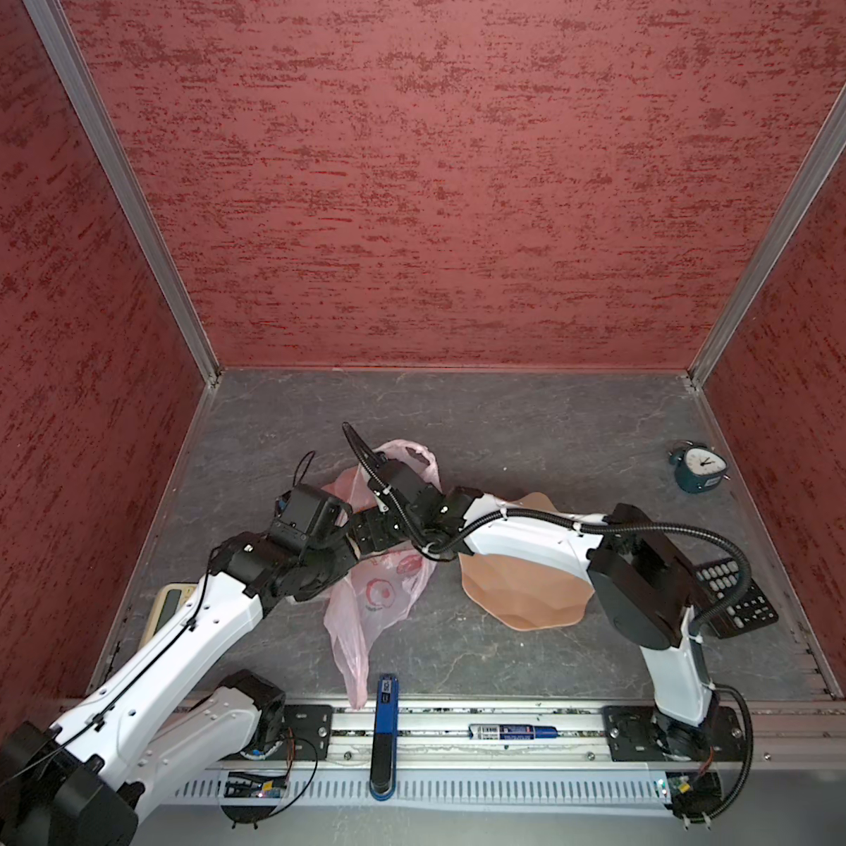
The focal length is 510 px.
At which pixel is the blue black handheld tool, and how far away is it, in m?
(382, 785), 0.671 m
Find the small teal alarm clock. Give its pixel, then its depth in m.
(699, 468), 1.018 m
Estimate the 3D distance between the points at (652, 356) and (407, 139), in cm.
76.9
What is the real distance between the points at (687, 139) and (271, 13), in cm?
67.6
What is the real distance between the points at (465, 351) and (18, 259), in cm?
84.0
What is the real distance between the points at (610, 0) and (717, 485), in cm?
84.2
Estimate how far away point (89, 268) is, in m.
0.834
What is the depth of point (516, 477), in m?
1.051
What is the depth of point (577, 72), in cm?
77.4
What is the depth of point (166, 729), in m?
0.544
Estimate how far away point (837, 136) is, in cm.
84.0
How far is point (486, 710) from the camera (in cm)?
79.0
